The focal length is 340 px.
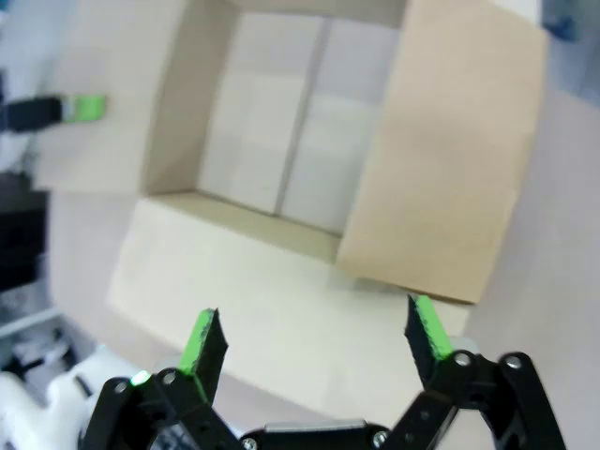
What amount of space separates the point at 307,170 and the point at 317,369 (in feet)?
0.71

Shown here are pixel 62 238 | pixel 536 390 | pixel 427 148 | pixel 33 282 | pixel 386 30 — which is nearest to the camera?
pixel 536 390

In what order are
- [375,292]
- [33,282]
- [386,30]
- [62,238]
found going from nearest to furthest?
[375,292]
[386,30]
[62,238]
[33,282]

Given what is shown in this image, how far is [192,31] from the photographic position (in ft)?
1.03

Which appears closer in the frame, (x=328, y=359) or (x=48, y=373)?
(x=328, y=359)

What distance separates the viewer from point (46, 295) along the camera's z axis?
186.2 cm

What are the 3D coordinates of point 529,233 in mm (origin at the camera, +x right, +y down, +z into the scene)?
(250, 3, 316)

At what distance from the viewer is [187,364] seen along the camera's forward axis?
0.10m

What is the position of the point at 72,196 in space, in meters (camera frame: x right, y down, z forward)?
(-0.425, -0.065, 0.536)

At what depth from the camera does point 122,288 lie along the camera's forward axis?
1.084ft

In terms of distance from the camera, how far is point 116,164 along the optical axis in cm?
32.5

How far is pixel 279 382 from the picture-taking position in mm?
296

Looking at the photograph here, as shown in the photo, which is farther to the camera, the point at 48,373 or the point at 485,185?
the point at 48,373

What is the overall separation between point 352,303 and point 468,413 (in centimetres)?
26.5

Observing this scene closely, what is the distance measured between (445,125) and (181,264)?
266 millimetres

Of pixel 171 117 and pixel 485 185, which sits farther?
pixel 171 117

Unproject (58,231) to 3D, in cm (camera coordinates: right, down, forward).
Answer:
(-48.5, -0.1, 56.5)

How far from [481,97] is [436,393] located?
0.21 metres

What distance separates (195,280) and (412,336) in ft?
0.78

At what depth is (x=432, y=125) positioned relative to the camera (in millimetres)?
216

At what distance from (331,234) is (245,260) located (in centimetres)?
11.6

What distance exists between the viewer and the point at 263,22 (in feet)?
1.22

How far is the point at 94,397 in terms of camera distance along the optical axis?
54.4cm
